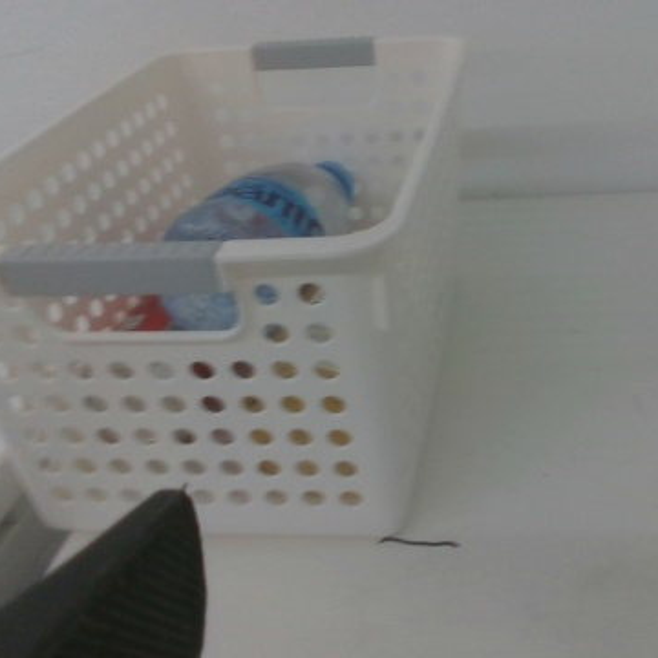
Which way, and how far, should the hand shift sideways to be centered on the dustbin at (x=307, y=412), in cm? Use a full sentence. In the left-right direction, the dustbin at (x=307, y=412) is displaced from the claw by 4.6 centimetres left.
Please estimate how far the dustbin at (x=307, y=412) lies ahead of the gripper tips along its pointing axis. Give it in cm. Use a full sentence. Counting only the direction the gripper points, the dustbin at (x=307, y=412) is ahead of the jaw tips by 16.3 centimetres.
